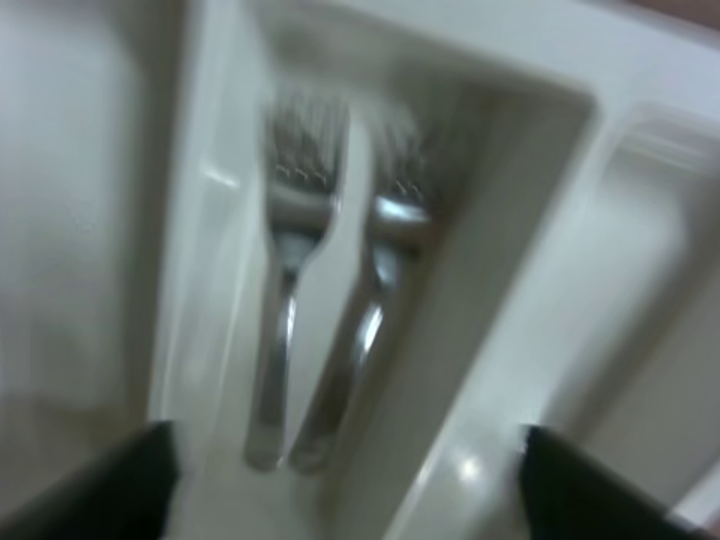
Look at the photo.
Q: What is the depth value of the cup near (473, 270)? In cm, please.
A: This photo doesn't show any cup.
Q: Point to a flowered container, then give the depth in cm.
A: I can't tell, because I don't see any flowered container.
